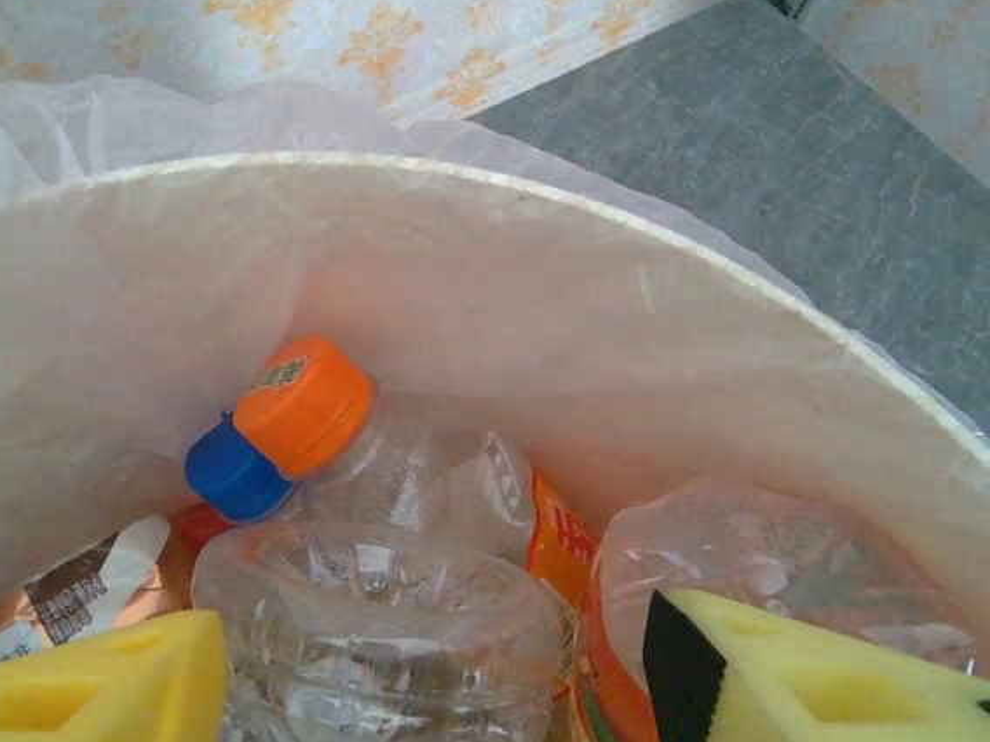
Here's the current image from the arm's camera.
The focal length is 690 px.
> What's the left-right and up-down distance between where the gripper is pointing and the orange-capped bottle?
2.8 centimeters to the left, then 0.0 centimeters up
> In the approach direction, what's the distance between the fingertips and the blue cap?
7.6 centimeters
> Robot self-check: advance 3 centimeters in gripper direction; still short of the orange-capped bottle? True or false?
true
> need to line the fingers up with the blue cap, which way, left or right?
left
